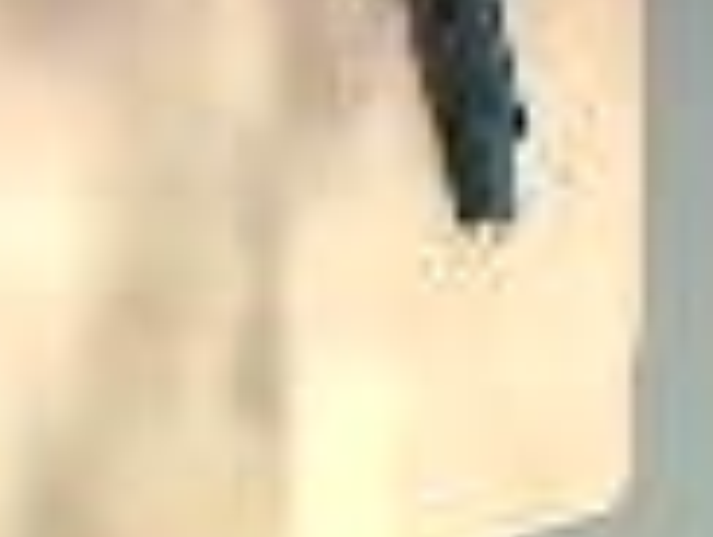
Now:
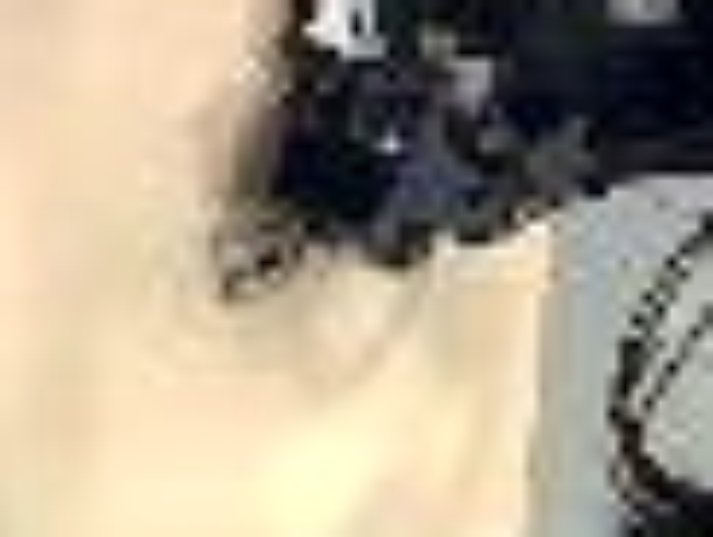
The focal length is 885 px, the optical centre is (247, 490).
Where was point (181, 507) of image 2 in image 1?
[270, 424]
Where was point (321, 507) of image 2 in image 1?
[411, 445]
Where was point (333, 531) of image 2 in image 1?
[423, 471]
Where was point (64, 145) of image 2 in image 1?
[160, 61]
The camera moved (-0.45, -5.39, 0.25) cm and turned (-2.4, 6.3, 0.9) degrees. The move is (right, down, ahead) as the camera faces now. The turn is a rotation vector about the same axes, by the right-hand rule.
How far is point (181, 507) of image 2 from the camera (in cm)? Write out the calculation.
Match in image 1: (270, 424)
Lens distortion: small
Without the rotation = (270, 424) rotated by (2.4, -6.3, -0.9) degrees = (171, 387)
Parallax in y = 387 - 507 = -120 px
Pixels from centre = 387 - 490 = -103 px
Depth = (focal length * move down - pixels from centre * move ahead) / parallax = (885 * (-5.39) - (-103) * 0.25) / (-120) = (-4770.15 - (-25.75)) / (-120) = -4744.4 / (-120) = 39.5 cm
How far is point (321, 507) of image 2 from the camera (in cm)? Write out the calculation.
Match in image 1: (411, 445)
Lens distortion: small
Without the rotation = (411, 445) rotated by (2.4, -6.3, -0.9) degrees = (311, 407)
Parallax in y = 407 - 507 = -100 px
Pixels from centre = 407 - 490 = -83 px
Depth = (focal length * move down - pixels from centre * move ahead) / parallax = (885 * (-5.39) - (-83) * 0.25) / (-100) = (-4770.15 - (-20.75)) / (-100) = -4749.4 / (-100) = 47.5 cm
